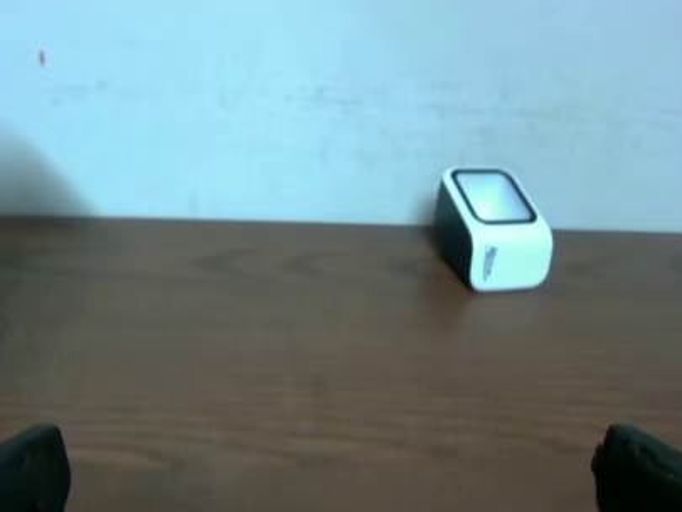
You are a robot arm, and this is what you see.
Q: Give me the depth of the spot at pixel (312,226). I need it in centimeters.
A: 63.9 centimeters
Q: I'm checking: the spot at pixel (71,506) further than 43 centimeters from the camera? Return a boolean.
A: false
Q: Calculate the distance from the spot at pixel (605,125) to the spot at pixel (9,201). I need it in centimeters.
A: 68.1 centimeters
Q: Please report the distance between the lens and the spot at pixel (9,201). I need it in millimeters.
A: 588 millimeters
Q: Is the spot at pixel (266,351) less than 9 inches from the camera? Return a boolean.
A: false
